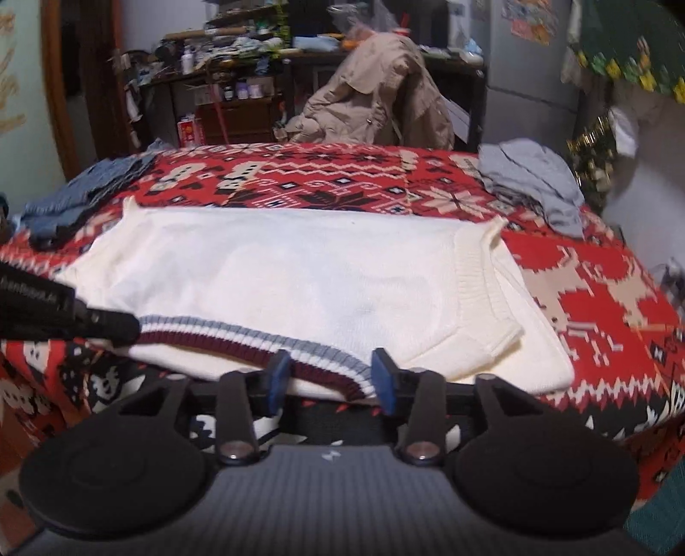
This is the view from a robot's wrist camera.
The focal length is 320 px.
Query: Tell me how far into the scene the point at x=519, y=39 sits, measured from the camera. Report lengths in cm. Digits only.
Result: 92.8
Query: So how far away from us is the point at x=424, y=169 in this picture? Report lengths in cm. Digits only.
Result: 47.3
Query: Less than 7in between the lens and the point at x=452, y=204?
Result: Nope.
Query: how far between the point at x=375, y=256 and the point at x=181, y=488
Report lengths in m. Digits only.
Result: 0.223
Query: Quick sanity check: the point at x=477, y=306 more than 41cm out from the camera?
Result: Nope.
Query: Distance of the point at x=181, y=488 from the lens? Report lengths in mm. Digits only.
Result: 40
